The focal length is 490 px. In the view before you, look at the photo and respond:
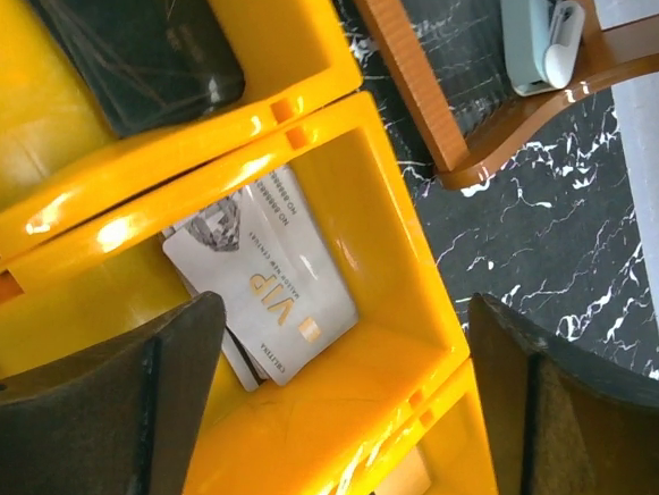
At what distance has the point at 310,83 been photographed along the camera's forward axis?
16.1cm

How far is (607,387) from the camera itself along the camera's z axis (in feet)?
0.230

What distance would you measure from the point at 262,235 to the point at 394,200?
6.7 centimetres

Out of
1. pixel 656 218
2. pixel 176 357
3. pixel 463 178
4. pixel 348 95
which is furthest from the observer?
pixel 656 218

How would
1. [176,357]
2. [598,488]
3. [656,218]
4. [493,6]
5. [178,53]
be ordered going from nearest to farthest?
[598,488]
[176,357]
[178,53]
[493,6]
[656,218]

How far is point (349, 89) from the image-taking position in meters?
0.169

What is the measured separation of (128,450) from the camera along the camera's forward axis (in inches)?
3.63

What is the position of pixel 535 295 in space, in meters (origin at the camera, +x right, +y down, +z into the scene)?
(0.153, 0.036, 0.353)

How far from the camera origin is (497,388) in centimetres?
11.3

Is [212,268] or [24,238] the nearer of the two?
[24,238]

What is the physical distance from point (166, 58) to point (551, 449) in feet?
0.620

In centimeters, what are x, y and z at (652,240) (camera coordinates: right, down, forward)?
(30.6, -0.7, 43.9)

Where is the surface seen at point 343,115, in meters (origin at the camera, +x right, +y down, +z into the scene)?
(0.005, -0.045, 0.167)

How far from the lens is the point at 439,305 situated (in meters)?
0.197

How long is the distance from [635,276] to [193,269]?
15.93 inches

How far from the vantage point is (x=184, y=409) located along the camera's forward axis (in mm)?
120

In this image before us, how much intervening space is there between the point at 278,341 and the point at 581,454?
169mm

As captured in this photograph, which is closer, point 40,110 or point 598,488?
point 598,488

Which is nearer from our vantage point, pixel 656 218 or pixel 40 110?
pixel 40 110

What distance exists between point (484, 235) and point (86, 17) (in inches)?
9.73

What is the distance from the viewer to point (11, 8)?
182 millimetres

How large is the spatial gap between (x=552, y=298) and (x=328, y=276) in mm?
214

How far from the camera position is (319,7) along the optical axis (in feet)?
0.532
